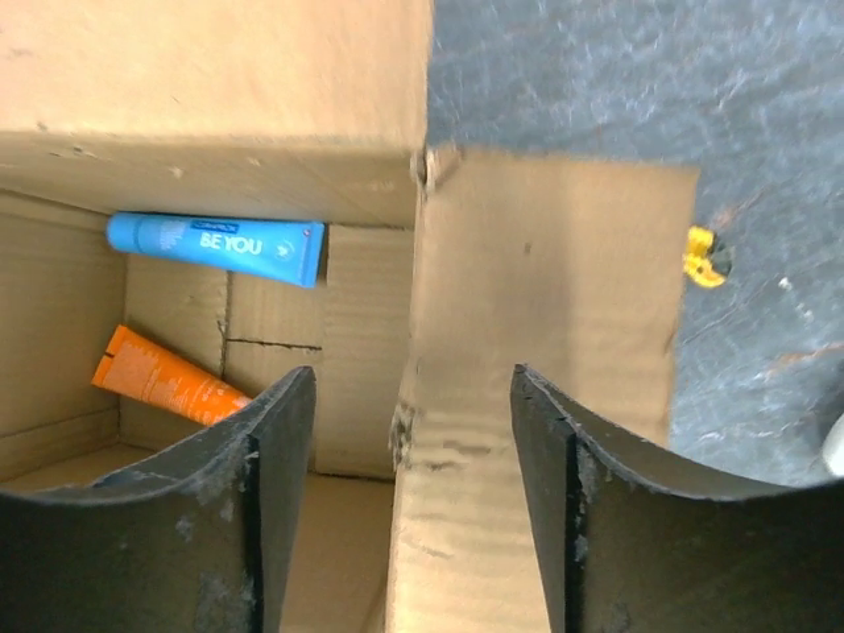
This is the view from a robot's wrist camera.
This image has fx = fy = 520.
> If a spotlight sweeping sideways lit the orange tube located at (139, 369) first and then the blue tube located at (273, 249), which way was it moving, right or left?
right
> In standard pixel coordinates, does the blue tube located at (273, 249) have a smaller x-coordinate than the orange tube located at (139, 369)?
no
